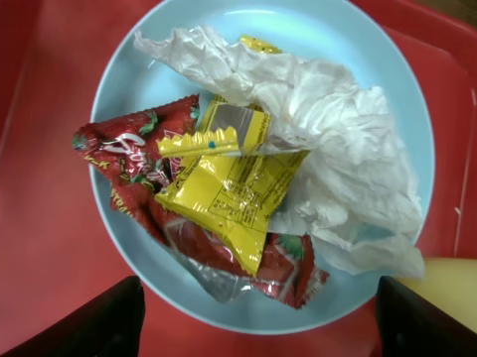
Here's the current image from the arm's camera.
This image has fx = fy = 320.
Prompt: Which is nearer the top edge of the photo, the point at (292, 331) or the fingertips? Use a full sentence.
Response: The fingertips are closer to the top edge than the point at (292, 331).

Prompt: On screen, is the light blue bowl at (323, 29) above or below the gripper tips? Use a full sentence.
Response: In the image, the light blue bowl at (323, 29) is above the gripper tips.

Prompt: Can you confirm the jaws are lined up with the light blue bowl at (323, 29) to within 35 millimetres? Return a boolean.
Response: false

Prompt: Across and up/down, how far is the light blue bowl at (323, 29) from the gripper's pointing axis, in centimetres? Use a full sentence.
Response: The alignment correction needed for the light blue bowl at (323, 29) in gripper coordinates is 4 centimetres right and 7 centimetres up.

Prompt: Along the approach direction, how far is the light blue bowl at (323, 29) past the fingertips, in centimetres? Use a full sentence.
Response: The remaining forward travel before the fingers are even with the light blue bowl at (323, 29) is 13 centimetres.

